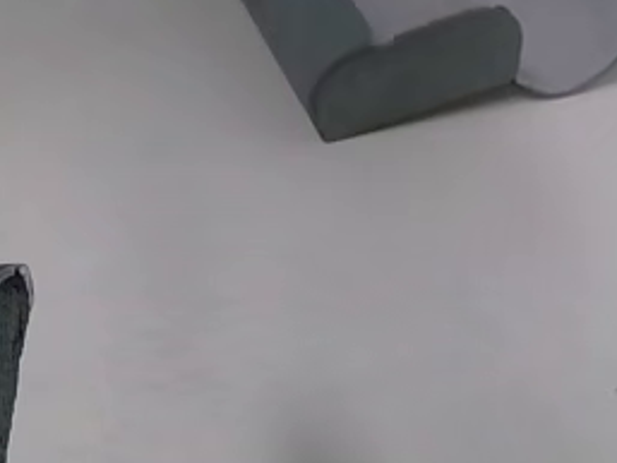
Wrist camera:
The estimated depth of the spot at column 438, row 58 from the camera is 241 mm.
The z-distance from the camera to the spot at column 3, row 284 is 91 mm.
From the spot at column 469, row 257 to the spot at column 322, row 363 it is 47 mm.
